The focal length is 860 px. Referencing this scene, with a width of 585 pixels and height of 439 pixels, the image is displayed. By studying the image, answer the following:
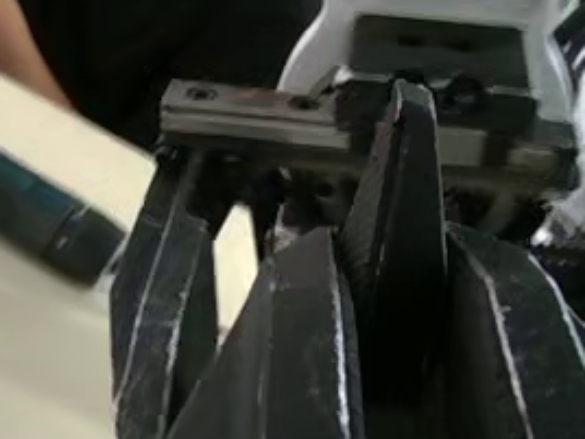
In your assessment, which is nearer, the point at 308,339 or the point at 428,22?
the point at 308,339

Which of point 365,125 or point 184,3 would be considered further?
point 184,3

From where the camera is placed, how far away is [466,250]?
0.09m

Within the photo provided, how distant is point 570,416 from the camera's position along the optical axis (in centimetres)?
6.4

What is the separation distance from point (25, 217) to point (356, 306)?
1.353ft

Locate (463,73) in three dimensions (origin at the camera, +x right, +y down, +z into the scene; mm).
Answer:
(30, -26, 150)

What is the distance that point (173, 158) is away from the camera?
0.15 metres

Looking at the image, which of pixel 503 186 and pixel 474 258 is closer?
pixel 474 258

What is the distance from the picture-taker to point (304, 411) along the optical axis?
0.206 ft

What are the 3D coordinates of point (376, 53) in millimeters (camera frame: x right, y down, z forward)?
(15, -31, 158)

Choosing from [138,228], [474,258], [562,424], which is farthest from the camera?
[138,228]

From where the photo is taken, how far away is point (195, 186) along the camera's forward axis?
0.15 metres

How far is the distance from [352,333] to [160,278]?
6.3 cm

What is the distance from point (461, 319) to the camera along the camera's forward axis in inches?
3.16

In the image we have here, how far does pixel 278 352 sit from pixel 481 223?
9.7 cm

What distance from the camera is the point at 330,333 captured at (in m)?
0.07

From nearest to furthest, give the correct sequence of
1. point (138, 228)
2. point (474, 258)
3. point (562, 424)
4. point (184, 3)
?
point (562, 424)
point (474, 258)
point (138, 228)
point (184, 3)

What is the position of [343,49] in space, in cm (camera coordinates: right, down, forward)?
(1.0, -3.2, 16.2)

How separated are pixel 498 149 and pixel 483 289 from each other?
0.247ft

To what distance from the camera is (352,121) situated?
0.15 m

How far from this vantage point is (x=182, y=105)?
0.15 metres

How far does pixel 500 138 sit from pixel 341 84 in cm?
3.1
